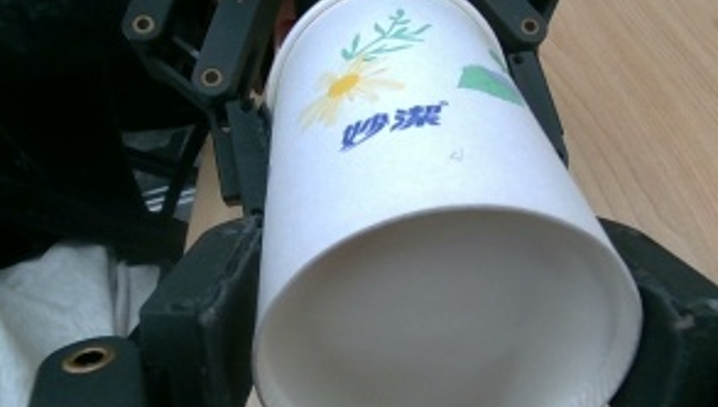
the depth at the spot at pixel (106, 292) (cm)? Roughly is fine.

about 30 cm

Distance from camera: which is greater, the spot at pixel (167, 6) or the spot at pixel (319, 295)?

the spot at pixel (167, 6)

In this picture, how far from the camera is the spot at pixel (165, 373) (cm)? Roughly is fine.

about 7 cm

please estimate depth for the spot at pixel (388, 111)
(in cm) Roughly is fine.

about 8 cm

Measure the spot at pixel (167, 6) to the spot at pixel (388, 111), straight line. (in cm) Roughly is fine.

about 9 cm

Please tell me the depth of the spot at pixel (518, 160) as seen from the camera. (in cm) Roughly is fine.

about 7 cm

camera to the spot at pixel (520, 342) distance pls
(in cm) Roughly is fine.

about 7 cm

